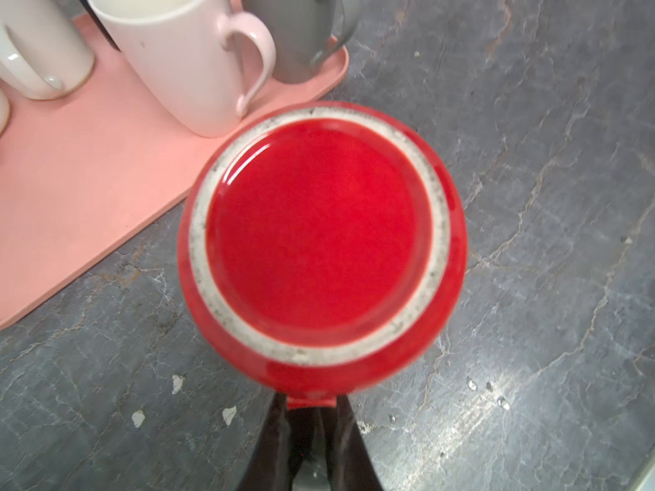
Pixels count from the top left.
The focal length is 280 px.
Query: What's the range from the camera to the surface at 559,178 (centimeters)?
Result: I'd say 23.5 cm.
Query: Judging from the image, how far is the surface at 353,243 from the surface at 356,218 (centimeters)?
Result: Somewhere around 0.7 cm.
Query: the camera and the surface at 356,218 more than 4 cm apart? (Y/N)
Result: Y
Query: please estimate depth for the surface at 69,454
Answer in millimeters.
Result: The depth is 165 mm.
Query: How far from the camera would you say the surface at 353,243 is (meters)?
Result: About 0.075 m.
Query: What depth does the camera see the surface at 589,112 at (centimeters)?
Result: 25.8 cm.
